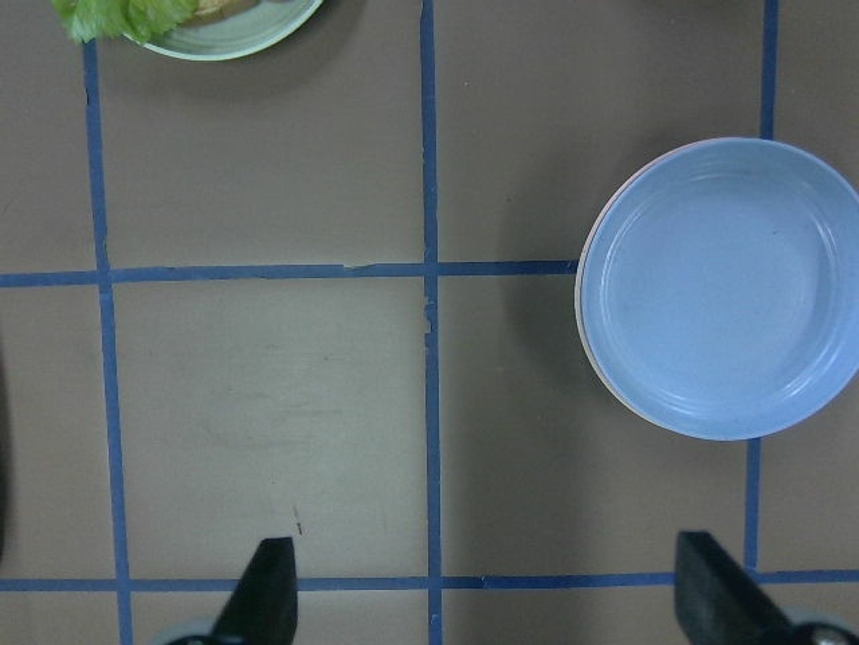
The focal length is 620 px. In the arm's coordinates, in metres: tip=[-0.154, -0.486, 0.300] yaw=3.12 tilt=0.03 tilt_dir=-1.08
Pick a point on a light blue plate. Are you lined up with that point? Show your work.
Light blue plate: at (717, 281)
Where the gripper would land: (456, 369)
Error right in the picture ≈ 0.189 m
Error up in the picture ≈ 0.063 m
Picture right, in the arm's axes = (cos(yaw), sin(yaw)) = (cos(3.12), sin(3.12)) = (-1.000, 0.022)
Picture up, in the arm's axes = (-sin(yaw), cos(yaw)) = (-0.022, -1.000)
Move = error right × picture right + error up × picture up = 0.189 × (-1.000, 0.022) + 0.063 × (-0.022, -1.000) = (-0.190, -0.059) m
Goal = tip + move = (-0.154, -0.486) + (-0.190, -0.059) = (-0.344, -0.545) m
Length of the move = √((-0.190)² + (-0.059)²) = 0.199 m
Lined up (within 0.02 m)? 0.199 ≥ 0.02, so no
